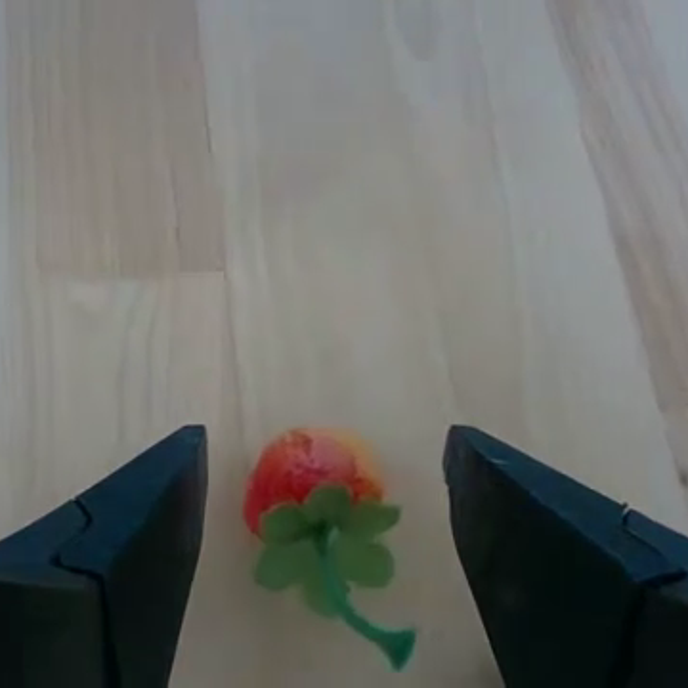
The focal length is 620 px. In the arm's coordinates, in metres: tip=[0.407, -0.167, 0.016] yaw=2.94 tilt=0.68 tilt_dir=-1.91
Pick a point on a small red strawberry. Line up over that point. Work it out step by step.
Small red strawberry: pixel (308, 476)
Going straight down, the gripper lands at: (311, 461)
Offset right in the picture ≈ 0.000 m
Offset up in the picture ≈ -0.003 m
Picture right, in the arm's axes = (cos(yaw), sin(yaw)) = (cos(2.94), sin(2.94)) = (-0.980, 0.200)
Picture up, in the arm's axes = (-sin(yaw), cos(yaw)) = (-0.200, -0.980)
Move = offset right × picture right + offset up × picture up = 0.000 × (-0.980, 0.200) + (-0.003) × (-0.200, -0.980) = (0.001, 0.003) m
Target = tip + move = (0.407, -0.167) + (0.001, 0.003) = (0.408, -0.164) m
Length of the move = √(0.001² + 0.003²) = 0.003 m
Lined up already (within 0.02 m)? 0.003 < 0.02, so yes
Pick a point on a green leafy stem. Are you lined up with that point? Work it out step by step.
Green leafy stem: pixel (333, 560)
Going straight down, the gripper lands at: (311, 461)
Offset right in the picture ≈ 0.005 m
Offset up in the picture ≈ -0.017 m
Picture right, in the arm's axes = (cos(yaw), sin(yaw)) = (cos(2.94), sin(2.94)) = (-0.980, 0.200)
Picture up, in the arm's axes = (-sin(yaw), cos(yaw)) = (-0.200, -0.980)
Move = offset right × picture right + offset up × picture up = 0.005 × (-0.980, 0.200) + (-0.017) × (-0.200, -0.980) = (-0.001, 0.018) m
Target = tip + move = (0.407, -0.167) + (-0.001, 0.018) = (0.406, -0.149) m
Length of the move = √((-0.001)² + 0.018²) = 0.018 m
Lined up (within 0.02 m)? 0.018 < 0.02, so yes
